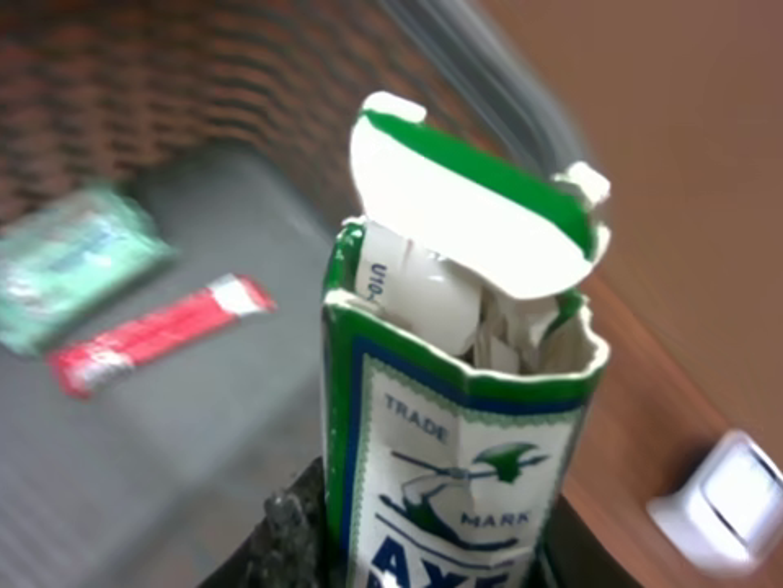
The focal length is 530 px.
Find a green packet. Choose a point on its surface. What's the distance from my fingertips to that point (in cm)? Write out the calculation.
Where the fingertips would meet: pixel (422, 482), depth ≈ 9.5 cm
Green packet: pixel (41, 271), depth ≈ 36.0 cm
Ahead = object depth − fingertip depth = 36.0 − 9.5 = 26.5 cm
Right of the fingertips ≈ -26.4 cm
Down from the fingertips ≈ -5.0 cm
Total distance = √(ahead² + right² + down²) = √(26.5² + (-26.4)² + (-5.0)²) = 37.7 cm
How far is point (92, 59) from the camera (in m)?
0.316
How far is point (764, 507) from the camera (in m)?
0.562
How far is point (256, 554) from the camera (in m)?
0.063
